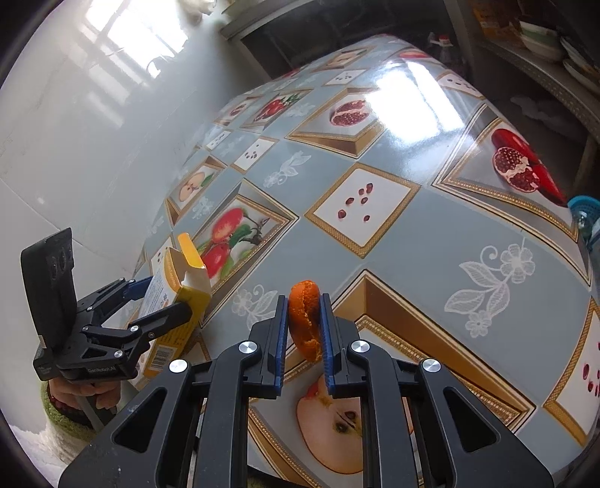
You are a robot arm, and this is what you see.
The estimated depth of the spot at pixel (468, 275) from the camera is 10.1 centimeters.
As the crow flies, the spot at pixel (320, 268) to the spot at pixel (414, 249) is 6.3 centimeters.
The spot at pixel (424, 80) sits 19.9 centimeters from the camera.
In terms of distance to the camera, between the spot at pixel (212, 144) and the spot at pixel (320, 268) the larger belongs to the spot at pixel (212, 144).
The spot at pixel (414, 249) lies at roughly 12.7 centimeters from the camera.
In camera coordinates, the spot at pixel (243, 82) has a depth of 82.1 centimeters.
